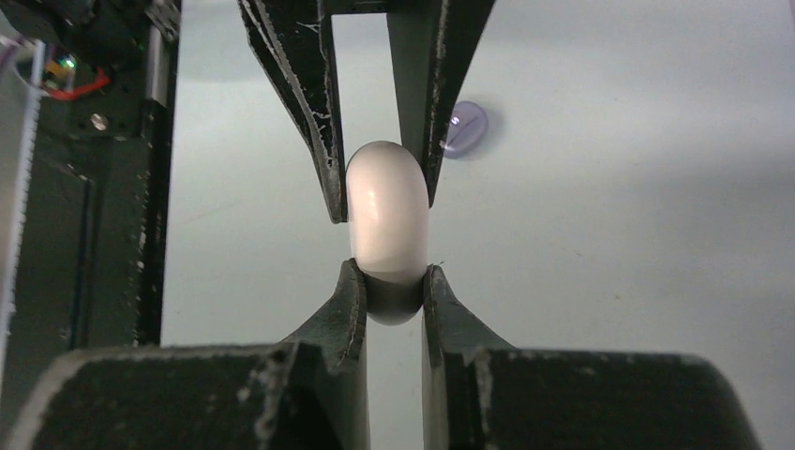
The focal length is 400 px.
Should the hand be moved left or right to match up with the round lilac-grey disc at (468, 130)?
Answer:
Right.
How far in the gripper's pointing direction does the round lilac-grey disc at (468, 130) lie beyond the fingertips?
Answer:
25.1 cm.
